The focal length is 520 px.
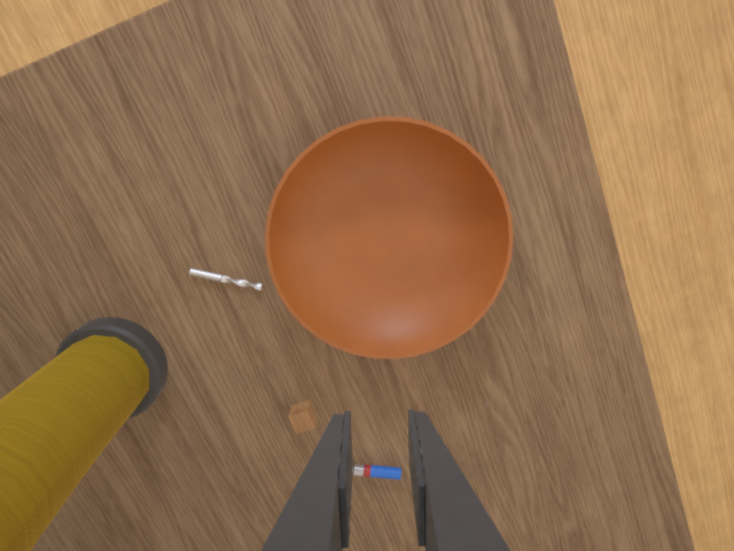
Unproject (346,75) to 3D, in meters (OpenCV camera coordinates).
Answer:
(-0.015, -0.150, 0.385)

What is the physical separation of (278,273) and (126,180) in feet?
0.47

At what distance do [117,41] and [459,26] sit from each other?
25.1cm

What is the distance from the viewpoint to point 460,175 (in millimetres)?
387

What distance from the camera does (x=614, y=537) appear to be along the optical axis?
1.656 feet

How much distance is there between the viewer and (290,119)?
0.40m

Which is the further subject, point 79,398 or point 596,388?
point 596,388

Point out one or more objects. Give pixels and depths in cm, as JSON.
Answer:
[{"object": "battery", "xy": [376, 471], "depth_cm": 47.4}, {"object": "bowl", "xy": [389, 238], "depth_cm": 41.7}, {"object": "block", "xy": [303, 417], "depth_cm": 44.8}]

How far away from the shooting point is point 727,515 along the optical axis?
152.2 centimetres

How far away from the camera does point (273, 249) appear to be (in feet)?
1.27

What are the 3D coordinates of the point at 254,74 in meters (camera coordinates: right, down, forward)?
(-0.084, -0.150, 0.386)

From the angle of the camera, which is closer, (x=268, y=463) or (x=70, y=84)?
(x=70, y=84)

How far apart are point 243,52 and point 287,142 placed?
0.07 m

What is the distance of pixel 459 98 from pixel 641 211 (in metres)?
1.06

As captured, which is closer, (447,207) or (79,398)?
(79,398)

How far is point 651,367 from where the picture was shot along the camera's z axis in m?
1.39

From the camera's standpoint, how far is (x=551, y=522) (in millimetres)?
500

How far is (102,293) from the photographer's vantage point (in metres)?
0.44
